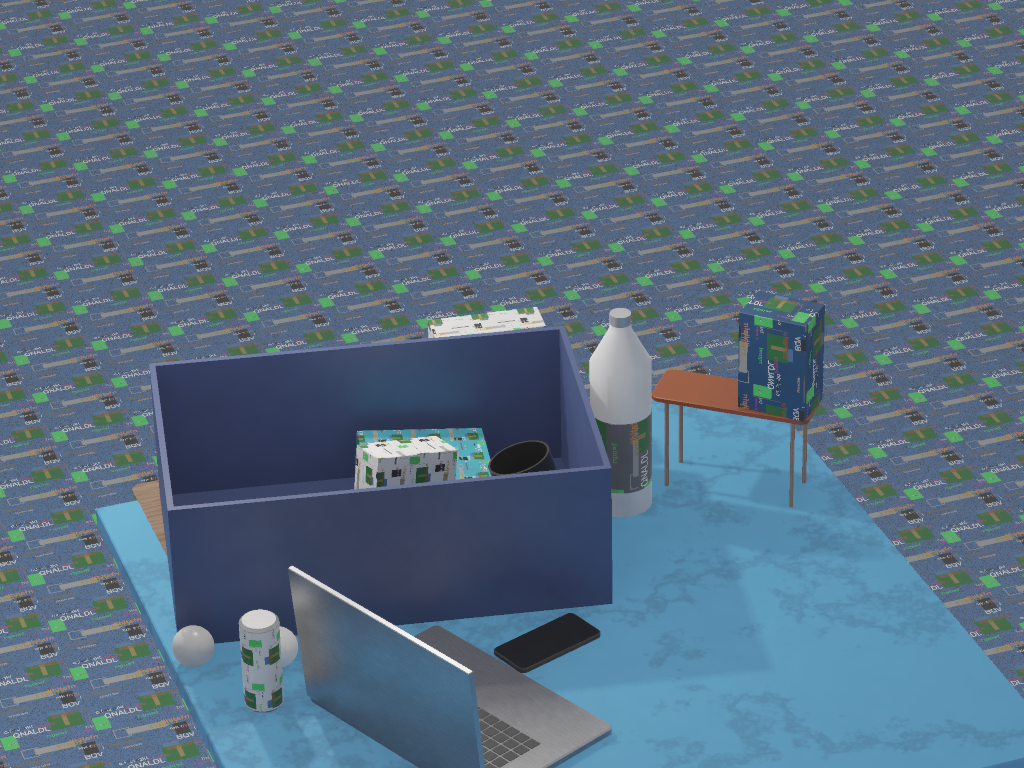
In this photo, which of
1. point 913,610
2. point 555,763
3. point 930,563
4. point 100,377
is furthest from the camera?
point 100,377

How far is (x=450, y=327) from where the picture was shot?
208.67 inches

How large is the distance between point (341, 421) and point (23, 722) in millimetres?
1168

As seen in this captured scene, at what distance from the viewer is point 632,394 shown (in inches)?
202.24

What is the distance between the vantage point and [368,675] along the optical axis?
15.442 ft

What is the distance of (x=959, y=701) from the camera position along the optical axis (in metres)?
4.826

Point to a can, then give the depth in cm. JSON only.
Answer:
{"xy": [261, 661], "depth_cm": 479.0}

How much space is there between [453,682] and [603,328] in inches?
110.00

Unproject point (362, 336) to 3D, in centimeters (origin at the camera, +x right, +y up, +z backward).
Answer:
(-29.9, 9.5, -728.7)

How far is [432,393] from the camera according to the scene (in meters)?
5.289

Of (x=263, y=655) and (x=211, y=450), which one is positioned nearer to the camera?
(x=263, y=655)

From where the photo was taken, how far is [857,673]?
4886 millimetres

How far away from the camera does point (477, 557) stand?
497.2cm

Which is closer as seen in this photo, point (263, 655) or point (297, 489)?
point (263, 655)

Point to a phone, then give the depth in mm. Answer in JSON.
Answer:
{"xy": [547, 643], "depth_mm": 4948}

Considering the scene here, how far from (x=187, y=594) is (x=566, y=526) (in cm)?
52.2

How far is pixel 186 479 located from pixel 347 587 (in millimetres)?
439

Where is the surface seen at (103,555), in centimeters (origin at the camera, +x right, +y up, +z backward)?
(-74.0, -31.1, -660.8)

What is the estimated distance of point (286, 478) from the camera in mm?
5324
